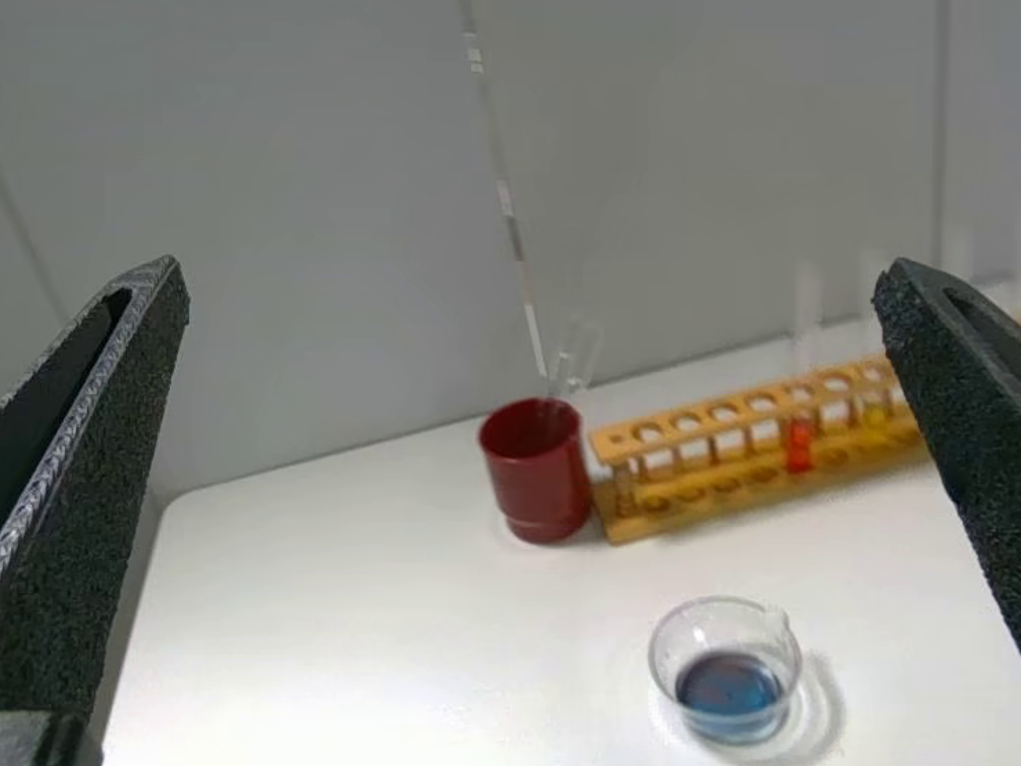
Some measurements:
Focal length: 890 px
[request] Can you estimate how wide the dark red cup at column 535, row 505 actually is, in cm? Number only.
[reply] 7
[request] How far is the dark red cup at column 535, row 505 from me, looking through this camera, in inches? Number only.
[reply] 26
